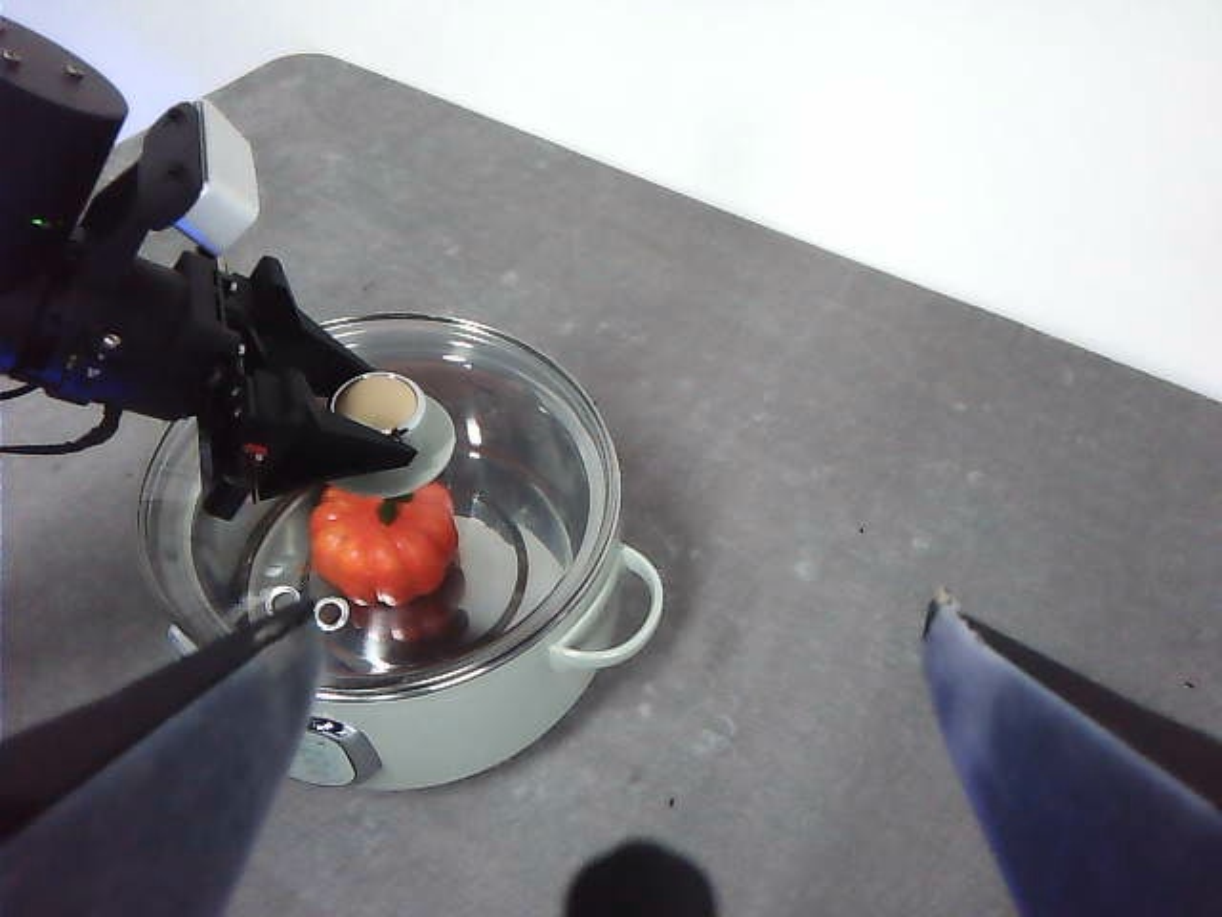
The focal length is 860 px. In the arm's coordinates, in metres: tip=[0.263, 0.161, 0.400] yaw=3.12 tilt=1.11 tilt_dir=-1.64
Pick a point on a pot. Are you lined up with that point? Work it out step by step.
Pot: at (480, 717)
Spot straight below the gripper: below the picture
Offset right in the picture: about -0.040 m
Offset up in the picture: about 0.115 m
Picture right, in the arm's axes = (cos(yaw), sin(yaw)) = (cos(3.12), sin(3.12)) = (-1.000, 0.022)
Picture up, in the arm's axes = (-sin(yaw), cos(yaw)) = (-0.022, -1.000)
Move = offset right * picture right + offset up * picture up = -0.040 * (-1.000, 0.022) + 0.115 * (-0.022, -1.000) = (0.037, -0.116) m
Goal = tip + move = (0.263, 0.161) + (0.037, -0.116) = (0.300, 0.045) m
Distance to move = sqrt(0.037^2 + (-0.116)^2) = 0.122 m
Lined up (within 0.02 m)? 0.122 >= 0.02, so no
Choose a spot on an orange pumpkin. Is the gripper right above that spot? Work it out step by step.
Orange pumpkin: at (384, 541)
Spot straight below the gripper: below the picture
Offset right in the picture: about -0.102 m
Offset up in the picture: about 0.205 m
Picture right, in the arm's axes = (cos(yaw), sin(yaw)) = (cos(3.12), sin(3.12)) = (-1.000, 0.022)
Picture up, in the arm's axes = (-sin(yaw), cos(yaw)) = (-0.022, -1.000)
Move = offset right * picture right + offset up * picture up = -0.102 * (-1.000, 0.022) + 0.205 * (-0.022, -1.000) = (0.097, -0.207) m
Goal = tip + move = (0.263, 0.161) + (0.097, -0.207) = (0.360, -0.046) m
Distance to move = sqrt(0.097^2 + (-0.207)^2) = 0.229 m
Lined up (within 0.02 m)? 0.229 >= 0.02, so no
